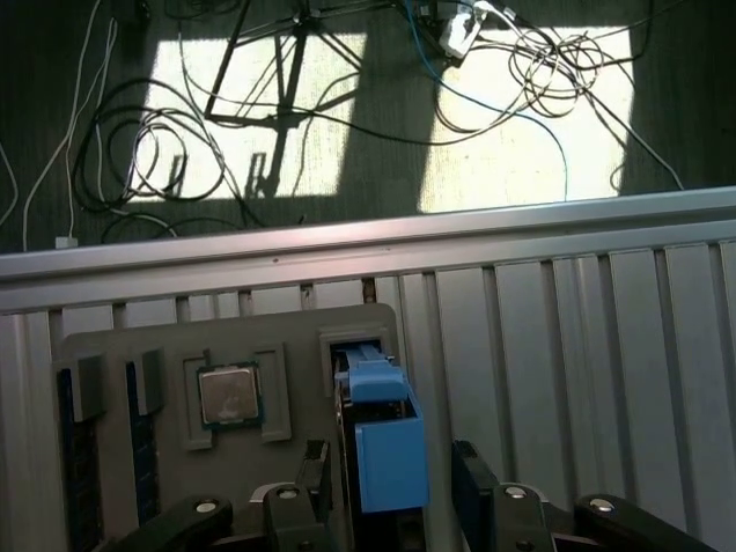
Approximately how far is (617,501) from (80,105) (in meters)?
1.374

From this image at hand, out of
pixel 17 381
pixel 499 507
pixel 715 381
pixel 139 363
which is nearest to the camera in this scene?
pixel 499 507

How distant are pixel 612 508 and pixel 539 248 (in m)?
0.224

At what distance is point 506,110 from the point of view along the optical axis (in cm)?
118.9

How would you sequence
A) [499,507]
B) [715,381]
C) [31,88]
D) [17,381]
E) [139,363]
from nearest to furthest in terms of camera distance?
1. [499,507]
2. [139,363]
3. [17,381]
4. [715,381]
5. [31,88]

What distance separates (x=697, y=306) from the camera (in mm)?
309

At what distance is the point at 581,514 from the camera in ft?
0.337

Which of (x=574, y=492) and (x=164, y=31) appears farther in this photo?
(x=164, y=31)

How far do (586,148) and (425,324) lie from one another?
1.107 m

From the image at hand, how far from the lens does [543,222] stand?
30.5 cm

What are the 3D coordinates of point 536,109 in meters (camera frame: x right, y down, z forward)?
(0.440, -0.435, 1.194)

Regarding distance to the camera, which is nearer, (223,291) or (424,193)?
(223,291)

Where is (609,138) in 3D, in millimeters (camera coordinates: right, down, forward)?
(635, -363, 1200)

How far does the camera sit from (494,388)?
299 millimetres

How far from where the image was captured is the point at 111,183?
44.34 inches

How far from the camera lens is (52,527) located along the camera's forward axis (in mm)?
279

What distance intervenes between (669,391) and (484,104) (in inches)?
40.56

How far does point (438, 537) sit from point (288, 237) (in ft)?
0.711

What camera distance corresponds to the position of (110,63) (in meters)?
1.141

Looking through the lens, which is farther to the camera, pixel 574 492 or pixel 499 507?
pixel 574 492

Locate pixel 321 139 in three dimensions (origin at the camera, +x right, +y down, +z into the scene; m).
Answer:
(-0.118, -0.344, 1.159)

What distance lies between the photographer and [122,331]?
0.280 meters

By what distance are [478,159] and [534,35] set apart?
0.364 meters
